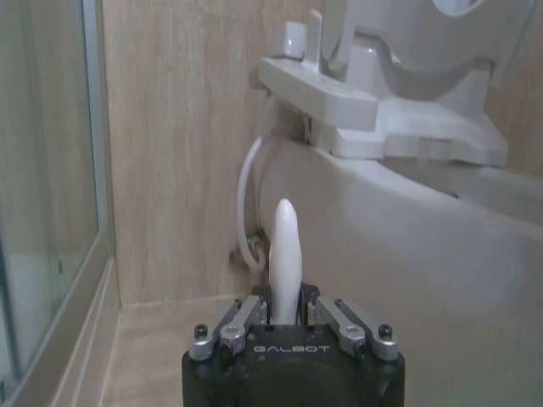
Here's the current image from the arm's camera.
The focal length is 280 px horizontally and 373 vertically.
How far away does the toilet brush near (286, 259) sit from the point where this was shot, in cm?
Roughly 18.3 centimetres.
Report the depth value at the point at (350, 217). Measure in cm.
It's 39.3 centimetres away.
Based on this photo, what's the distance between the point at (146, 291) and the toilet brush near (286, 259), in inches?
About 29.9 inches, straight-line.
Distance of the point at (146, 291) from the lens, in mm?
It's 816 millimetres away.
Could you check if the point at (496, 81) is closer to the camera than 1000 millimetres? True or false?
true
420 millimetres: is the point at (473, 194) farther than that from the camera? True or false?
true
